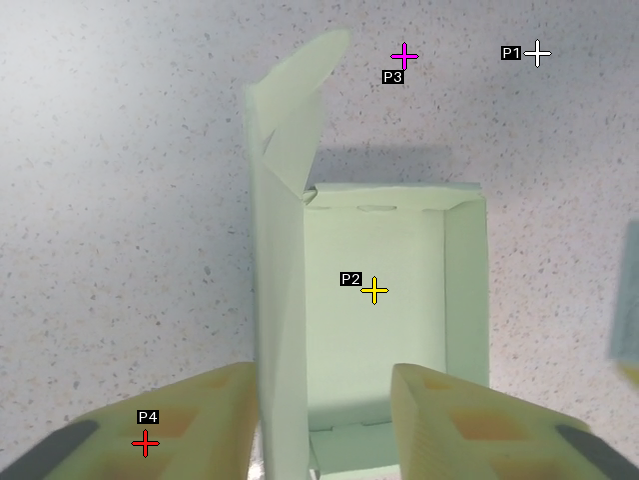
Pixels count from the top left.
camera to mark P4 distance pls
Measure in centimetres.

The distance between the lens and mark P4 is 5.8 cm.

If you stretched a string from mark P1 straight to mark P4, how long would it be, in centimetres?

The real-world distance between mark P1 and mark P4 is approximately 33.9 cm.

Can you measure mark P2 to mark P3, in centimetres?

Mark P3 lies at a distance from mark P2 of about 15.9 cm.

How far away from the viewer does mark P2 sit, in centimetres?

The distance from the camera to mark P2 is 25.4 cm.

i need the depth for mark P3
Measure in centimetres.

Measured from the camera, mark P3 is 26.2 cm away.

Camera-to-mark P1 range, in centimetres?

Along the camera's viewing axis, mark P1 is 28.5 cm out.

